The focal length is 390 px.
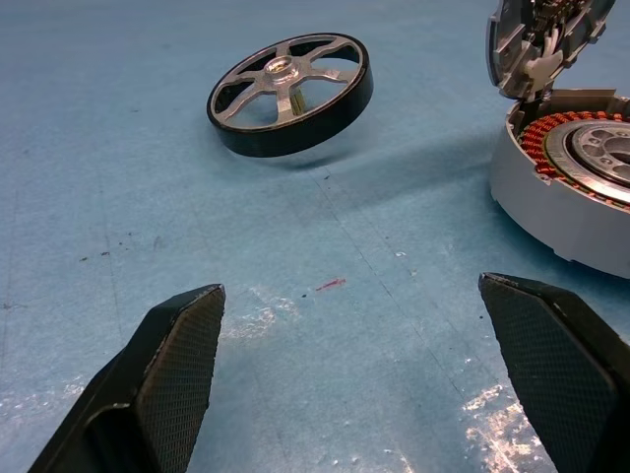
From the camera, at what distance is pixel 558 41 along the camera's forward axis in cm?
15.7

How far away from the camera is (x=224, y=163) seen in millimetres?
184

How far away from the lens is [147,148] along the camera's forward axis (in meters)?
0.193

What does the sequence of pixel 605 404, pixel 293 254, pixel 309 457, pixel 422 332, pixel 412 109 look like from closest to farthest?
pixel 605 404 < pixel 309 457 < pixel 422 332 < pixel 293 254 < pixel 412 109

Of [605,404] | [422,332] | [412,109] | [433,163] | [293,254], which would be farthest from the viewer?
[412,109]

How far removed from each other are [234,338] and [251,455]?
0.035m

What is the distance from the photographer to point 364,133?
8.03 inches

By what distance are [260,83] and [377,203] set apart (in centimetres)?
8.5

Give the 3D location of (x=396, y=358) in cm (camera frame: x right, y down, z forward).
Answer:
(2.5, 3.6, 11.9)

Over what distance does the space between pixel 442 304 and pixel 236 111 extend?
130mm

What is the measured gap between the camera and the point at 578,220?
0.122 m

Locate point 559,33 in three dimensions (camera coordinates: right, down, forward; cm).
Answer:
(10.0, -8.5, 15.7)

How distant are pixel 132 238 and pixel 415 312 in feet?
0.361

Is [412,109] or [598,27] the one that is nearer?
[598,27]

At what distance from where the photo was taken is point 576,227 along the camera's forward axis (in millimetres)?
123

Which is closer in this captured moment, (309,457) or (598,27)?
(309,457)

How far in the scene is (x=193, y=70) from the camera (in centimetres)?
26.3

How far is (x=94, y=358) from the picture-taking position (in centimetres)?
11.8

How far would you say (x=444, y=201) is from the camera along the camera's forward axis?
16.8cm

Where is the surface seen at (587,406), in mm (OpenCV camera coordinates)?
(45, 28, 64)

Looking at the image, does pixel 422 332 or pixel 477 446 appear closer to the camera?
pixel 477 446

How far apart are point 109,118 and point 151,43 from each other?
0.406ft

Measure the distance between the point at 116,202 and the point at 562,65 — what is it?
0.203 meters
